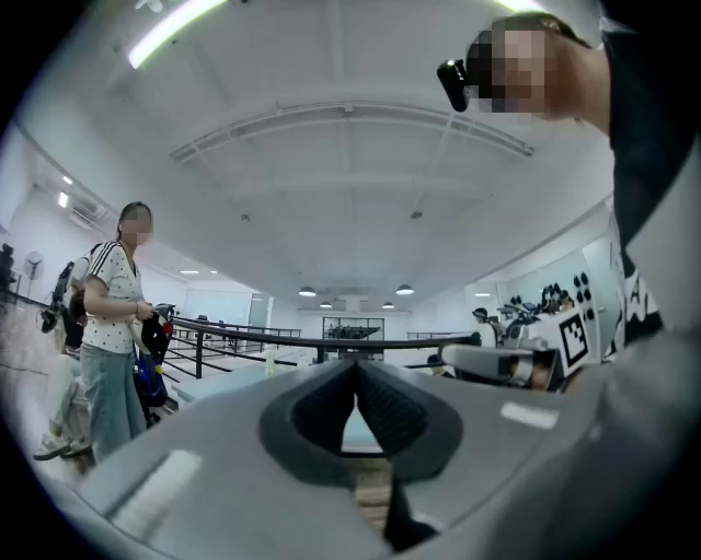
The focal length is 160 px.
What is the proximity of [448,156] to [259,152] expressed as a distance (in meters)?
3.057

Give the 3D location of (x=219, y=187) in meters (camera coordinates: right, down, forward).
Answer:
(-2.784, -1.876, 2.542)

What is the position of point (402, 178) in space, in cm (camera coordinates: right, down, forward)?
(83.7, -181.8, 265.5)

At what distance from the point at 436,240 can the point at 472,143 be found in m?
2.679

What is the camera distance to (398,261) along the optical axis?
5.399 meters

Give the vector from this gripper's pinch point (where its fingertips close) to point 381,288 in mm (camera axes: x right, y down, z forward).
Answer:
(1190, 372, 7524)

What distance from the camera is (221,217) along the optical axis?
292.4cm

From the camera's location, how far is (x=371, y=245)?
4.696 meters

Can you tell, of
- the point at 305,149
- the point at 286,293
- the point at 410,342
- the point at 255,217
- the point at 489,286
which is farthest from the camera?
the point at 286,293

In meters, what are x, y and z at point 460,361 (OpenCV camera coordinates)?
(0.104, 0.083, 0.139)

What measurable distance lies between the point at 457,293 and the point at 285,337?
485.9 cm

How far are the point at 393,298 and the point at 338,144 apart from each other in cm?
684.3

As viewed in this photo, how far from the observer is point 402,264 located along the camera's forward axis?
5550mm

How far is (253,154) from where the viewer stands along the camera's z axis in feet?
6.762

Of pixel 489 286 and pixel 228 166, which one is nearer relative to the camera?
pixel 228 166

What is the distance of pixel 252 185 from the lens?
2660mm

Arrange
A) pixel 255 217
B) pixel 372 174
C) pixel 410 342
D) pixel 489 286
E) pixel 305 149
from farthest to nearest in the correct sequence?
1. pixel 489 286
2. pixel 255 217
3. pixel 372 174
4. pixel 305 149
5. pixel 410 342

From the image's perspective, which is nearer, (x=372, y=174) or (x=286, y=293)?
(x=372, y=174)

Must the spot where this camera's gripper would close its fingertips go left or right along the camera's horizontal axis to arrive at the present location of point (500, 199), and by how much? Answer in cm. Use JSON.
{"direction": "right", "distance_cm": 273.1}

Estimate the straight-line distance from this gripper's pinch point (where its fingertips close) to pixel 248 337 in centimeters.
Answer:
173.9

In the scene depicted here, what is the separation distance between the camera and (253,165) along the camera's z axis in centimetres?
226.0

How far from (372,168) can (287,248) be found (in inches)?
136.55

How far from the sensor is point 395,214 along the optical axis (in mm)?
3541

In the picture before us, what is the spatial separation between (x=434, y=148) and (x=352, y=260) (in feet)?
13.062

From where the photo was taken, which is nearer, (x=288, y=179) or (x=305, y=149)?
(x=305, y=149)

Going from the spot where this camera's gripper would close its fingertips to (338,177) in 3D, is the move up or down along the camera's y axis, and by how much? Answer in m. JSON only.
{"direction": "up", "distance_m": 1.875}

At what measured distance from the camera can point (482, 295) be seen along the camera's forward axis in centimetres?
407.4
